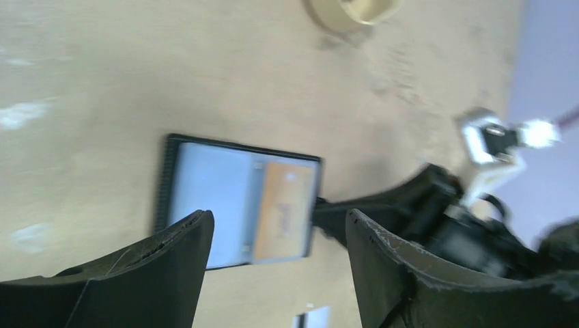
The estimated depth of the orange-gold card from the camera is 27 centimeters.
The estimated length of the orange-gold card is 9 centimeters.
